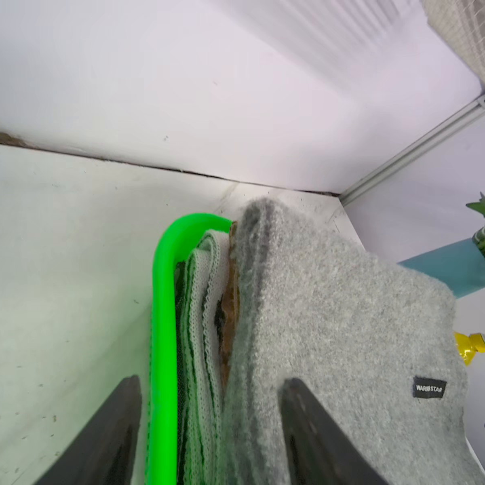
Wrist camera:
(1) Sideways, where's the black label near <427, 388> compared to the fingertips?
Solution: Probably 215 mm to the right.
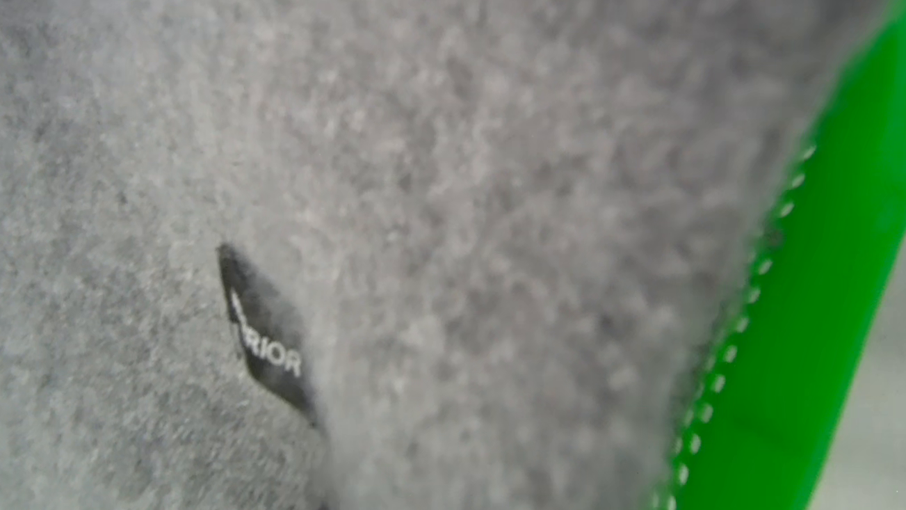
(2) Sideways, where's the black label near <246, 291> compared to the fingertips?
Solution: Probably 40 mm to the left.
